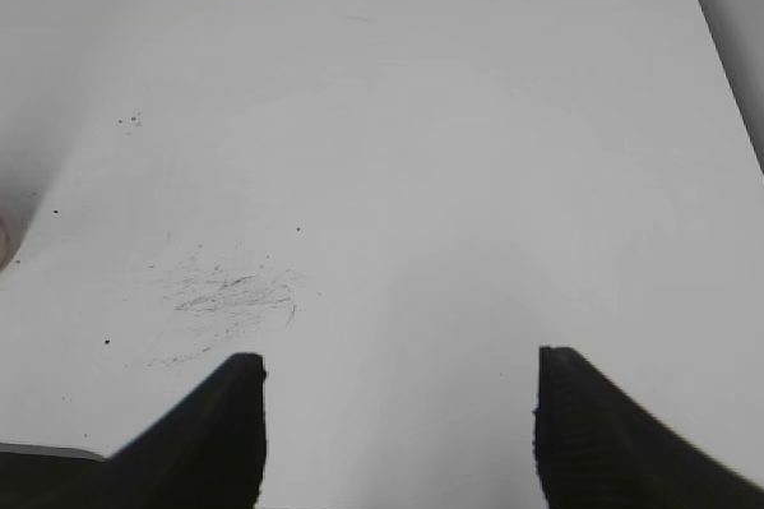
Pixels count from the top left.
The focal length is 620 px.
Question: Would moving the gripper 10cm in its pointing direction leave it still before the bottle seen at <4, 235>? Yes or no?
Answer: yes

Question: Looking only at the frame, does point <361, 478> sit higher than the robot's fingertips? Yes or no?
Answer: no

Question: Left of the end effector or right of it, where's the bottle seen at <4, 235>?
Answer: left

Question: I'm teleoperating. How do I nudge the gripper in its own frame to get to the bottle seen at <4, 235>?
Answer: 25.1cm to the left, then 7.5cm down, then 28.3cm forward

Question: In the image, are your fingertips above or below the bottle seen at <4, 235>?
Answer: below

